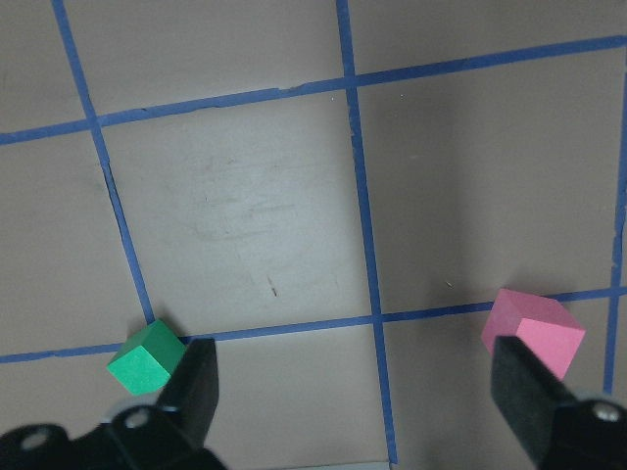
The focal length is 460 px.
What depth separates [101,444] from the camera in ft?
0.312

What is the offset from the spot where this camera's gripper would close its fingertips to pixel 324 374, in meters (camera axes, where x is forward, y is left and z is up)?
(0.341, 0.008, -0.115)

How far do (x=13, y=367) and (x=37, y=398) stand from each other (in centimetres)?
4.5

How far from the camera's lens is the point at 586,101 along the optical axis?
39.9 cm

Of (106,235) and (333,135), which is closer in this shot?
(333,135)

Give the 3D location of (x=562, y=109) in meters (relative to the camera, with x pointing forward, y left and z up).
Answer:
(0.402, -0.212, 0.110)

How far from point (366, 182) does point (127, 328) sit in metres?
0.298

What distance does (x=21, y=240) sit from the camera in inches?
18.12

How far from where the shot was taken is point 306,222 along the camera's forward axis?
444mm

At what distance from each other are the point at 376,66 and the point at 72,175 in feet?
0.992

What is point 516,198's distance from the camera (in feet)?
1.409

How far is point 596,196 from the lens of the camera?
16.78 inches

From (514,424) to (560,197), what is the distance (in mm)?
356

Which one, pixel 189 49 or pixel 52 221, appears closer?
pixel 189 49

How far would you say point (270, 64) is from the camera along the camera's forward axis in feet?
1.306

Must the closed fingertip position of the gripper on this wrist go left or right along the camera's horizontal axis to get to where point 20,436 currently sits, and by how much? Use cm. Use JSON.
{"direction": "left", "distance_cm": 7.2}

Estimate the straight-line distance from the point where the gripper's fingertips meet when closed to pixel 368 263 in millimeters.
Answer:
299

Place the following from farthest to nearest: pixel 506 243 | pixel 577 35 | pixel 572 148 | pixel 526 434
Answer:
pixel 506 243, pixel 572 148, pixel 577 35, pixel 526 434

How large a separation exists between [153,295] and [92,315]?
7.3cm

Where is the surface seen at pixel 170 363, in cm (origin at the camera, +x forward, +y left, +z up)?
(45.2, 14.9, -12.9)

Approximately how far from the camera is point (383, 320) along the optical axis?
47.6 centimetres

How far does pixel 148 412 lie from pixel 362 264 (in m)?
0.365

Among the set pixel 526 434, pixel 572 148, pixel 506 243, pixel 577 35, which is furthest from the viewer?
pixel 506 243

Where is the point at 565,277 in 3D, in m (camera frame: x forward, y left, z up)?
(0.454, -0.242, -0.044)

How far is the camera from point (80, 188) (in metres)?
0.440

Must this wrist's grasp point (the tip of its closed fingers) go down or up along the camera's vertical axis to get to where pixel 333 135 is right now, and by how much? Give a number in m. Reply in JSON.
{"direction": "up", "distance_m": 0.128}
